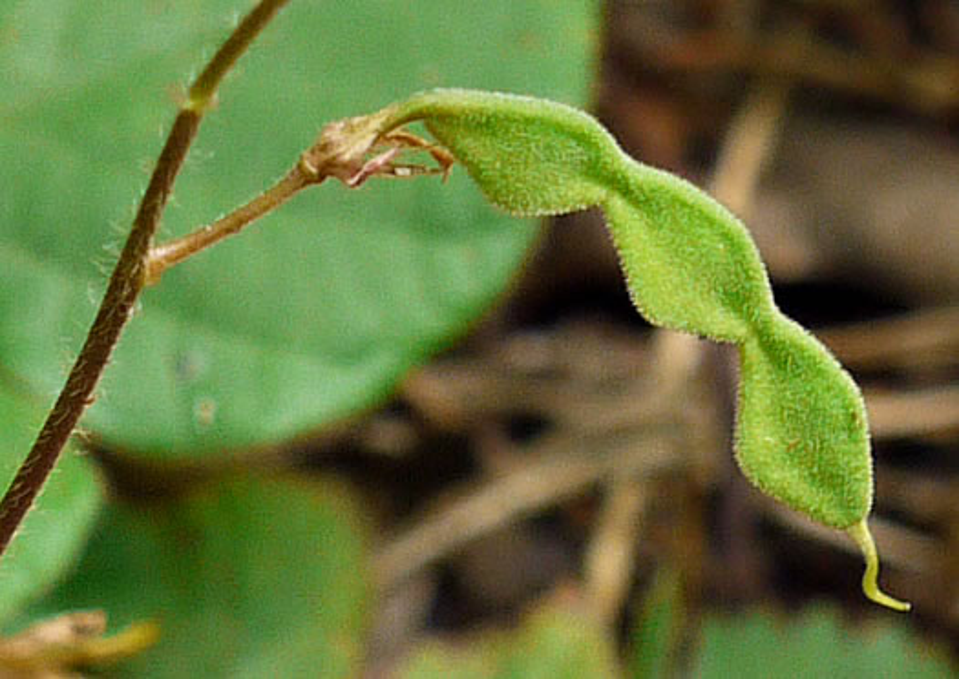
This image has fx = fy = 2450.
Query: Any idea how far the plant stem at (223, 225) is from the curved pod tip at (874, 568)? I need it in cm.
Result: 2 cm
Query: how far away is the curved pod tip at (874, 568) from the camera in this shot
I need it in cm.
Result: 7 cm
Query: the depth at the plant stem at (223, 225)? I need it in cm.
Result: 7 cm
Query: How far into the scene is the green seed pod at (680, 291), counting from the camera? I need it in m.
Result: 0.07 m
